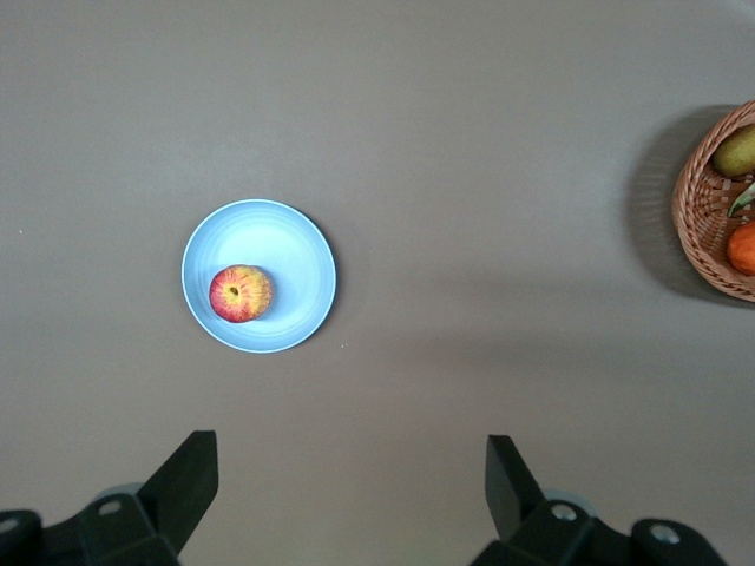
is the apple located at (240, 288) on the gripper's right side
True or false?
False
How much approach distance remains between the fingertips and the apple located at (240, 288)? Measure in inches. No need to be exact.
About 15in
